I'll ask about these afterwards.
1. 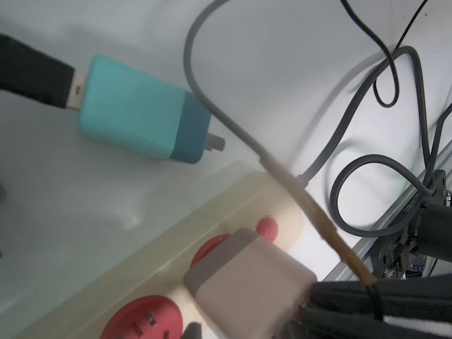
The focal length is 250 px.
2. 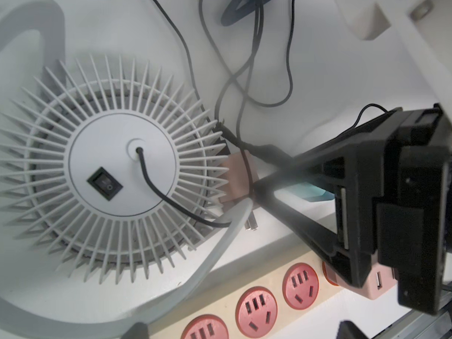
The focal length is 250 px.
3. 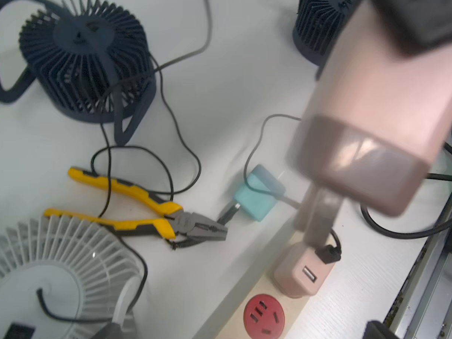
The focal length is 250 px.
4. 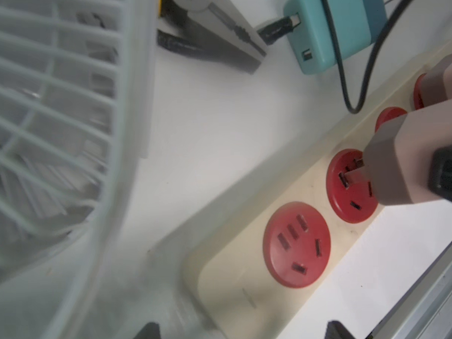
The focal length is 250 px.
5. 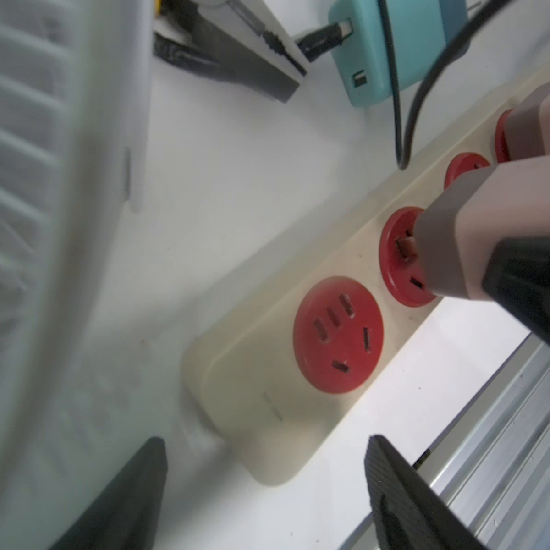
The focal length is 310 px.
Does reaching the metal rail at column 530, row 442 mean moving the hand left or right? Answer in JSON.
{"answer": "right"}
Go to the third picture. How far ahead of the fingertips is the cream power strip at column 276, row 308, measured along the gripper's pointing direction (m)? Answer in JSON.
{"answer_m": 0.092}
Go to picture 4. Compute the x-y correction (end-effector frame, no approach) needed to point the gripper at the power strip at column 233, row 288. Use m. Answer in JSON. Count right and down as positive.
{"right_m": -0.004, "down_m": -0.006}
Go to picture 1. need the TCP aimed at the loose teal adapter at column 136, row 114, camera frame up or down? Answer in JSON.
{"answer": "up"}
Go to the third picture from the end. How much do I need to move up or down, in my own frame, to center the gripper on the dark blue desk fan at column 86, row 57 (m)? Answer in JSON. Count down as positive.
{"down_m": -0.086}
